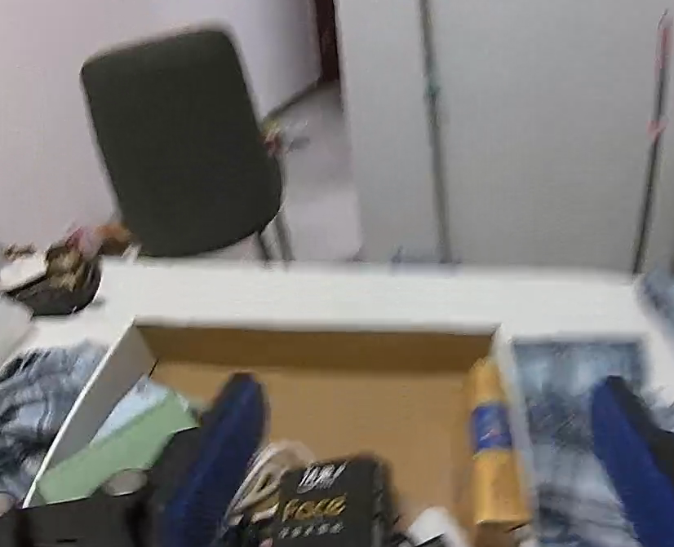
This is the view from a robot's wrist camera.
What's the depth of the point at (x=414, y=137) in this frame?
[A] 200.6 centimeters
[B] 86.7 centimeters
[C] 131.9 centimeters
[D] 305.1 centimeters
C
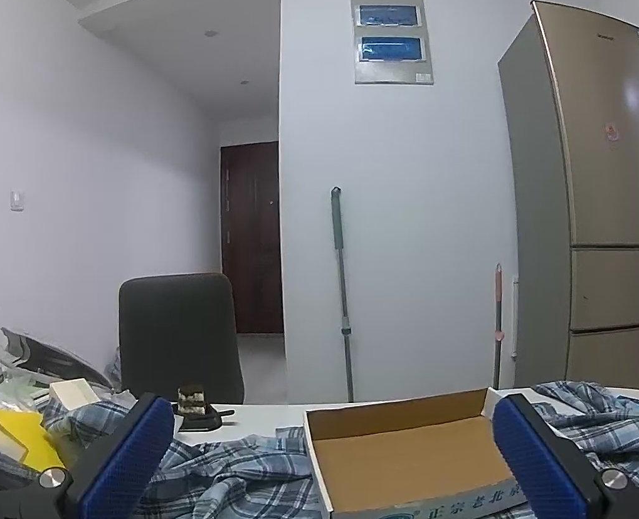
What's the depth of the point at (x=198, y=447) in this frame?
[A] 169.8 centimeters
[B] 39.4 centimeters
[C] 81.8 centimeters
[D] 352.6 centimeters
B
